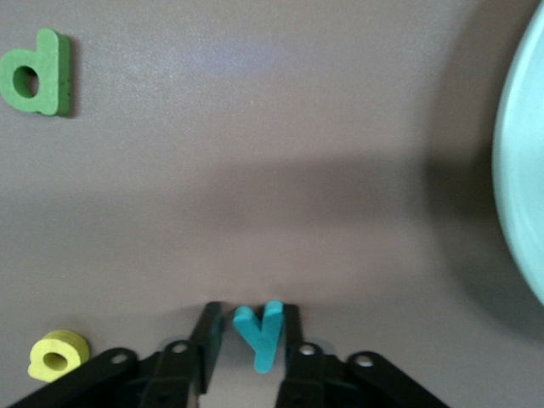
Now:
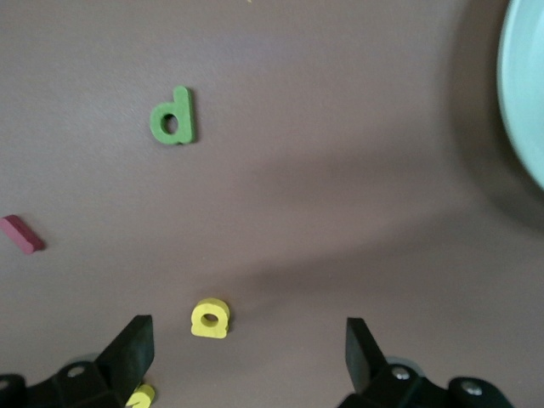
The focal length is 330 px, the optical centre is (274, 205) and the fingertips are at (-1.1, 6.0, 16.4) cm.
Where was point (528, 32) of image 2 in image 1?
out of view
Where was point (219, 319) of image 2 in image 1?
[69, 361]
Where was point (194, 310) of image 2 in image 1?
[35, 345]
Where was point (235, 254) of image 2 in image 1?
[106, 280]
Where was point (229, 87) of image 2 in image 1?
[127, 47]
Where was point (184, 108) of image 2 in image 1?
[51, 63]
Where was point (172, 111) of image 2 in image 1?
[31, 64]
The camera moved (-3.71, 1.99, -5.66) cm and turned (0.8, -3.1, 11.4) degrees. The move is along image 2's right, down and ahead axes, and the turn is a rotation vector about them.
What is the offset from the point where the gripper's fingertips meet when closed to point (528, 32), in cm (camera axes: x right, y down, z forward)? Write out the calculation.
Match in image 1: out of view, so can't triangulate
Estimated depth: about 17.1 cm
Right of the camera = (x - centre x) * depth / focal length = (528 - 274) * 17.1 / 330 = 13.2 cm
Down from the camera = (y - centre y) * depth / focal length = (32 - 205) * 17.1 / 330 = -9.0 cm
From the fingertips = (right, down, depth) - fingertips = (13.2, -9.0, 17.1) - (-1.1, 6.0, 16.4) = (14.3, -15.0, 0.7) cm
Between the fingers? no
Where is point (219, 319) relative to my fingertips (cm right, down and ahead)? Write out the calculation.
Match in image 1: (69, 361)
Lens distortion: small
With the camera's turn undone = (69, 361) rotated by (-0.8, 3.1, -11.4) degrees = (126, 397)
Shift in x = 126 - 219 = -93 px
Pixels from centre = 126 - 274 = -148 px
Depth = (focal length * move right - pixels from centre * move ahead) / shift = (330 * (-3.71) - (-148) * (-5.66)) / (-93) = (-1224.3 - 837.68) / (-93) = -2061.98 / (-93) = 22.2 cm
Right of the camera = (x - centre x) * depth / focal length = (219 - 274) * 22.2 / 330 = -3.7 cm
Down from the camera = (y - centre y) * depth / focal length = (319 - 205) * 22.2 / 330 = 7.7 cm
From the fingertips = (right, down, depth) - fingertips = (-3.7, 7.7, 22.2) - (-1.1, 6.0, 16.4) = (-2.6, 1.7, 5.8) cm
Between the fingers? no
